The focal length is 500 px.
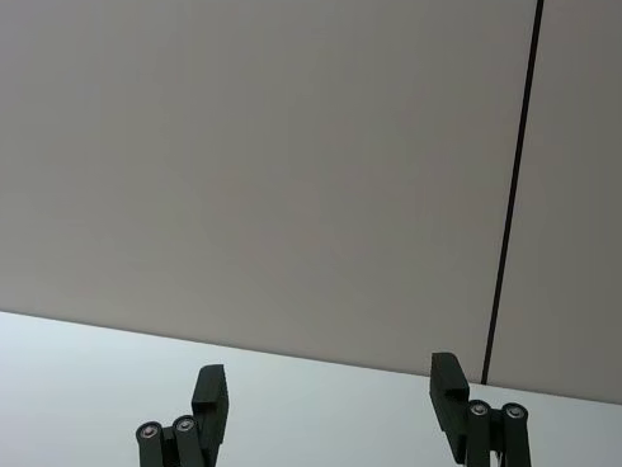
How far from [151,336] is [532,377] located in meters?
0.34

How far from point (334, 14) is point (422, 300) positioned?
0.22 m

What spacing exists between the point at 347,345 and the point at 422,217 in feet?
0.44

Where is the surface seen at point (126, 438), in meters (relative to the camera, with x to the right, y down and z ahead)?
(-0.133, 0.147, 0.361)

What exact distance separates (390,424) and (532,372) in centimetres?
12.4

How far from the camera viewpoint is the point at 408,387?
39.9 centimetres

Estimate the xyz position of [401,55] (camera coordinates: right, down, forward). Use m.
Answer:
(0.062, -0.121, 0.337)

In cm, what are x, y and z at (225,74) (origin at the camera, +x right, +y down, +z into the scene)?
(-6.4, -12.0, 37.5)

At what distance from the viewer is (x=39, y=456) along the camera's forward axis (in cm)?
34.8

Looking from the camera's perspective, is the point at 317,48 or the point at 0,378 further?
the point at 0,378

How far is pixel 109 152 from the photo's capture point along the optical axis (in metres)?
0.43

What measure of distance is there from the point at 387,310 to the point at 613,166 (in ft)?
0.63

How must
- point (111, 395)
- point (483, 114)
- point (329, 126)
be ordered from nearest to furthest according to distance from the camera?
point (483, 114) < point (329, 126) < point (111, 395)

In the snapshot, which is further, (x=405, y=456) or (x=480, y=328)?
(x=480, y=328)

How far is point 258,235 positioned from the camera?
41.7 cm

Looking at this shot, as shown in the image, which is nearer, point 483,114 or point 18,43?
point 483,114

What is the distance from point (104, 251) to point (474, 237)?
1.071ft

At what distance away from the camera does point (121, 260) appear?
1.518ft

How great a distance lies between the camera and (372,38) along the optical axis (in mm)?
338

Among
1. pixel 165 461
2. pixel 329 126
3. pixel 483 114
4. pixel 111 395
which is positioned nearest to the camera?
pixel 165 461

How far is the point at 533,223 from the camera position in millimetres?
352

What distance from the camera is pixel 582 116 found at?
0.32 m

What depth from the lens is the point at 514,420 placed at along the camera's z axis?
13.3 centimetres
